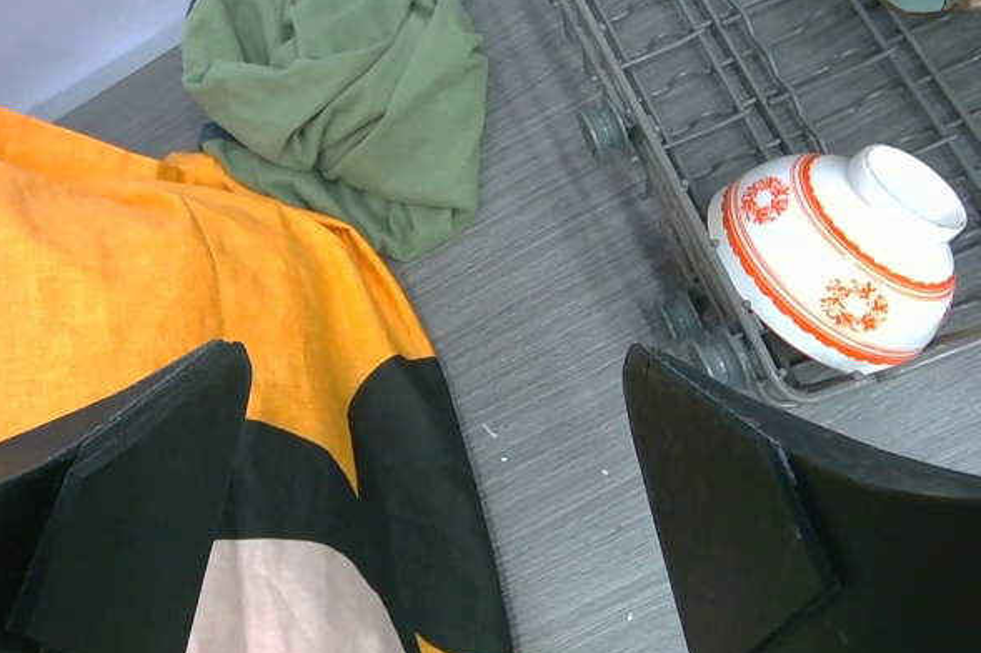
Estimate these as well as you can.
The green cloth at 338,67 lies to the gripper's left.
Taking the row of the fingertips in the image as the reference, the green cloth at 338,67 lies above it.
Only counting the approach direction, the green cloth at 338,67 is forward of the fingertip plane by 9.7 in.
